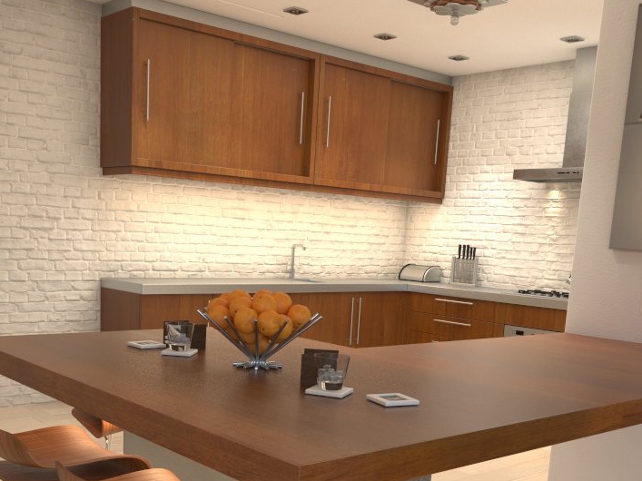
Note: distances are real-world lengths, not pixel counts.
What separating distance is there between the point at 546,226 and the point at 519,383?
4.91 m

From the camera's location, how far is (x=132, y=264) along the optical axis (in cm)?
606

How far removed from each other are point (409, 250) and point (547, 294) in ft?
6.75

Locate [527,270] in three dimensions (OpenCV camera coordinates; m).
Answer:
(1.80, 0.28, 7.06)

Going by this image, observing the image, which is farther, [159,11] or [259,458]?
[159,11]

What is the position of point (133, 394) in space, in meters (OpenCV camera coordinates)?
(-0.44, 0.36, 1.81)

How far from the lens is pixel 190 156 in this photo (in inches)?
232

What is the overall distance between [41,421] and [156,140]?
210 cm

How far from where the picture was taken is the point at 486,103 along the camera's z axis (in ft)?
24.6

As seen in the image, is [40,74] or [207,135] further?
[207,135]

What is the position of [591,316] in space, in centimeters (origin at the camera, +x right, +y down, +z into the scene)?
(123, 35, 363)

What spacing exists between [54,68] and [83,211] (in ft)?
3.16

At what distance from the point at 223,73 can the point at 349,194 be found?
60.5 inches

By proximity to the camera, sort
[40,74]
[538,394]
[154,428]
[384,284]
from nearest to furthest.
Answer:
[154,428], [538,394], [40,74], [384,284]

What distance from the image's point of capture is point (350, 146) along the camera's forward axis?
6965mm

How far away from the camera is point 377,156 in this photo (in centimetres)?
719

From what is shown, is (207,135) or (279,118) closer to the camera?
(207,135)

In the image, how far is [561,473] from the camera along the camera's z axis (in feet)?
12.1

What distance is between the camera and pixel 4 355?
2.29 metres

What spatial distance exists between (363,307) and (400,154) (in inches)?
58.0

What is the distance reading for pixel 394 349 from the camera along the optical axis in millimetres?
2818

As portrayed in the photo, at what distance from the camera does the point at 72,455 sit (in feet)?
7.05

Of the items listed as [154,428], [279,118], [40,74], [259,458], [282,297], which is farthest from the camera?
[279,118]
